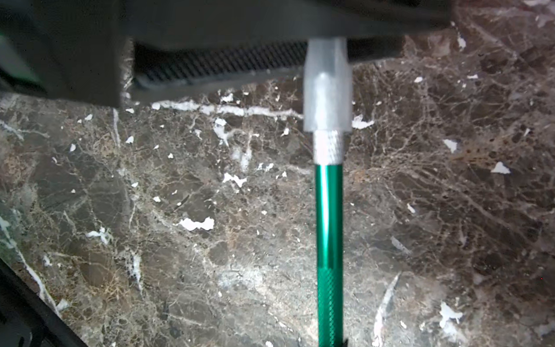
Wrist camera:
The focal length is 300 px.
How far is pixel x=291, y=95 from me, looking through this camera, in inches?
Roughly 8.2 in from the viewpoint.
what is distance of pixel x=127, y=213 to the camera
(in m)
Approximately 0.268 m.
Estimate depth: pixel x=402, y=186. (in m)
Around 0.167 m.
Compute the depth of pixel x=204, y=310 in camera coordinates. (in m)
0.223 m, roughly.
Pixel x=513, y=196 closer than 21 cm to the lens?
Yes
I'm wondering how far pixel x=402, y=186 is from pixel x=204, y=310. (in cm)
My estimate is 16.3 cm.
